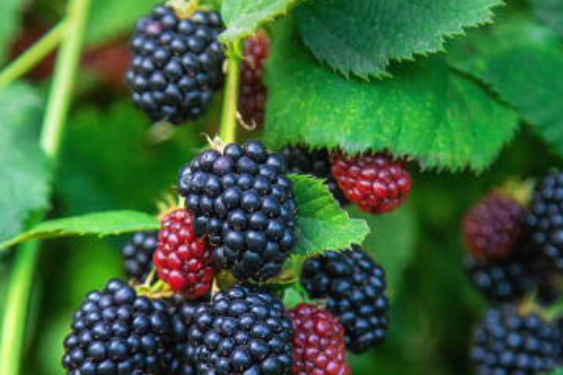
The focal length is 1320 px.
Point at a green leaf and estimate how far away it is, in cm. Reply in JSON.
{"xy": [384, 111], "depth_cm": 26.0}
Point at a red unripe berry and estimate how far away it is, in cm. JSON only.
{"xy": [183, 256], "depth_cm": 24.4}
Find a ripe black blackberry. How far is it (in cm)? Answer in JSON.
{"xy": [241, 208], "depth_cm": 23.6}
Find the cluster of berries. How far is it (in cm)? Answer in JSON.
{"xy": [233, 317], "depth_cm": 24.0}
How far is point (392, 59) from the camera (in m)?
0.260
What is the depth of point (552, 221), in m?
0.288
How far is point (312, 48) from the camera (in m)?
0.262
